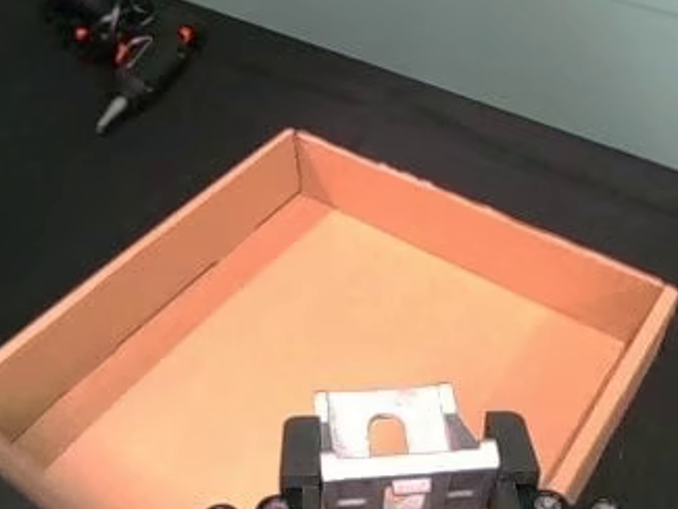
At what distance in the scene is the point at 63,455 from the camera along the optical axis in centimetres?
33.1

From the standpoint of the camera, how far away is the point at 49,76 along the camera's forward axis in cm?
53.9

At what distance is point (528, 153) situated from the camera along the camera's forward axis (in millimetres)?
460

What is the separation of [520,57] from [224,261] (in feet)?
1.613

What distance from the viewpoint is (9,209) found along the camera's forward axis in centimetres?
44.2

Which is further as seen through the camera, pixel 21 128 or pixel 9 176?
pixel 21 128

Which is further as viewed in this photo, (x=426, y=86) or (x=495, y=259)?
(x=426, y=86)

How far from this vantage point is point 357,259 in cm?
40.4

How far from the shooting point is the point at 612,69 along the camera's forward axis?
0.736 meters

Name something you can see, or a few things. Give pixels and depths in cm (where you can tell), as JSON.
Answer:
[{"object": "box floor", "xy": [303, 328], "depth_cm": 37.3}, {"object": "angle iron", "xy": [401, 457]}]

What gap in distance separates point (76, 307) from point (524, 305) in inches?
7.71

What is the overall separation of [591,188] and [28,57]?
1.256ft

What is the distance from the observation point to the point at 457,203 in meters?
0.375

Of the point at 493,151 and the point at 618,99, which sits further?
the point at 618,99

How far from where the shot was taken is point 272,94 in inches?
20.22

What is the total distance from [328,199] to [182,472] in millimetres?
162

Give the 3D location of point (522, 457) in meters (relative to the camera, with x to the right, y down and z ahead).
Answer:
(0.034, 0.037, 0.155)

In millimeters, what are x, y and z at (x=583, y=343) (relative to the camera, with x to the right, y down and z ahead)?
(106, 38, 363)
